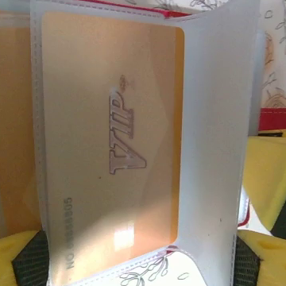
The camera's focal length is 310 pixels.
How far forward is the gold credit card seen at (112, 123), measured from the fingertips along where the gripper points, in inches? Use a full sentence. The forward offset of the gold credit card seen at (112, 123) from the gripper's fingertips along the gripper's axis is 0.7 in.
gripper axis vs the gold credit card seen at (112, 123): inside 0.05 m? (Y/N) Y
